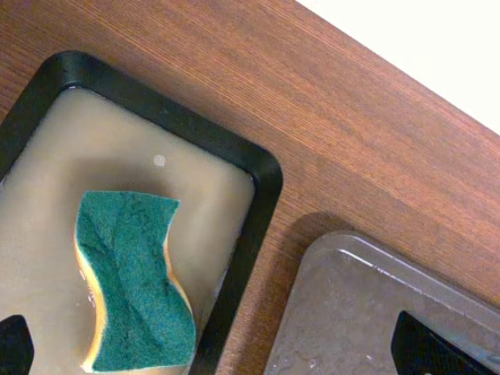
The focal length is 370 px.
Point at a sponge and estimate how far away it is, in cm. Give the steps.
Pixel: (144, 333)
Opposite edges: (129, 192), (139, 368)
Size in the image = sqrt((139 - 129)^2 + (368 - 192)^2) = 176 px
True size ≈ 11.4 cm
Distance from the camera = focal length * true size / size in the image = 370 * 11.4 / 176 = 24.0 cm
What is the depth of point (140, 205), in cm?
25.0
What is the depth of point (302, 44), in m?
0.367
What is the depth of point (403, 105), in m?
0.390
